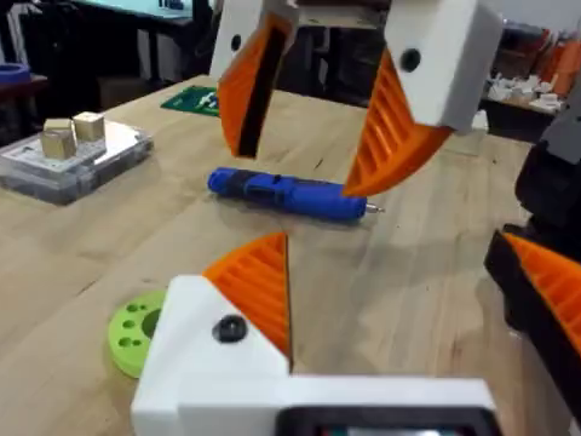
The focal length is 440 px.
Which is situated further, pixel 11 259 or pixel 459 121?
pixel 11 259

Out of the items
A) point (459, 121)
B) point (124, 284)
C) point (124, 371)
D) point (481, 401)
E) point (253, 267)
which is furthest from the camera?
point (124, 284)

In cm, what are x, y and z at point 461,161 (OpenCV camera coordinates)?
(30.3, -9.9, 78.4)

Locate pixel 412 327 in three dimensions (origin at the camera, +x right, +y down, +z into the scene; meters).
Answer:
(0.114, 0.103, 0.414)

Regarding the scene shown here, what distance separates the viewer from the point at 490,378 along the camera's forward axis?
0.373 meters

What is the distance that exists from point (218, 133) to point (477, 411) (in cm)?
72.1

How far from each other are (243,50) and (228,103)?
0.034 metres

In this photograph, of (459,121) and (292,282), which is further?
(292,282)

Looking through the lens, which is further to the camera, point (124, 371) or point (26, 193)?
point (26, 193)

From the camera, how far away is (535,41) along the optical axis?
2.258 m

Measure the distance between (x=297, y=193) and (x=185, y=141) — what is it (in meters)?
0.281

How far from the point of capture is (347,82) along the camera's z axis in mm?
2205

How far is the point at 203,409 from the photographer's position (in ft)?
0.376

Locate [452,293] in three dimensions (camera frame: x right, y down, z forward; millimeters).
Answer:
(170, 80, 465)

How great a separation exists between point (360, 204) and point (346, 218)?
0.081 feet

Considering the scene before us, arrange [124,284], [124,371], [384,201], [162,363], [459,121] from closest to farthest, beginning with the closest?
[162,363] → [459,121] → [124,371] → [124,284] → [384,201]

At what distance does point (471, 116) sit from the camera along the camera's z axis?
0.200 m

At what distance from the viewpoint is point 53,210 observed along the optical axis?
522 mm

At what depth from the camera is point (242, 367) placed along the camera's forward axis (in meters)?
0.127

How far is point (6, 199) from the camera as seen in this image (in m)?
0.532

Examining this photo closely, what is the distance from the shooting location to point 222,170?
57.5 centimetres

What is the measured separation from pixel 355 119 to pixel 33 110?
1.749 metres

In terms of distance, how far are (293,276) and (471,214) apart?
30.1 cm
